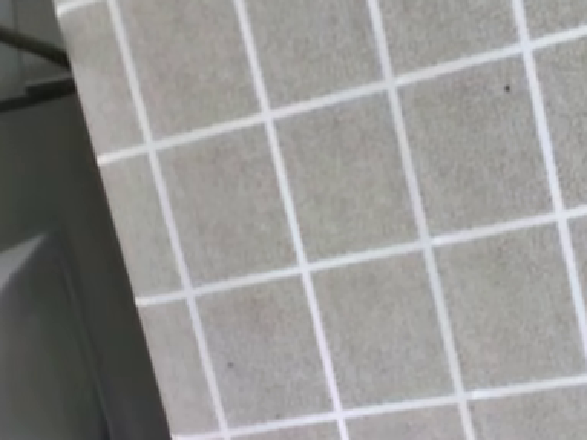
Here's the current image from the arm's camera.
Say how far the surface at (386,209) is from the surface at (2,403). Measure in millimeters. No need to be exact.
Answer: About 186 millimeters apart.
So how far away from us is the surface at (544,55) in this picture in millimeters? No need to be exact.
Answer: The surface at (544,55) sits about 266 millimeters away.
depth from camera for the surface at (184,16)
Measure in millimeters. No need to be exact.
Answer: The camera is 292 millimeters from the surface at (184,16).
